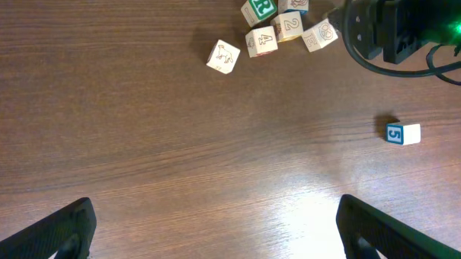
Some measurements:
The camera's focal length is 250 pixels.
From the wrist cam's point of view, where is the plain pale cube at pixel (222, 58) relative to the gripper's aim, horizontally and vertically?
Answer:
0.6 cm to the right / 0.9 cm up.
How far forward along the approach axis does the block at pixel (258, 8) sit relative to the gripper's fingertips?
A) 40.8 cm
B) 26.9 cm
Answer:
B
Would you need to slide right to line up with the block at pixel (258, 8)?
A) No
B) Yes
Answer:
B
What is the projected distance from the fingertips to the plain pale cube at pixel (222, 58) along the approach direction?
A) 13.3 cm
B) 23.6 cm
Answer:
B
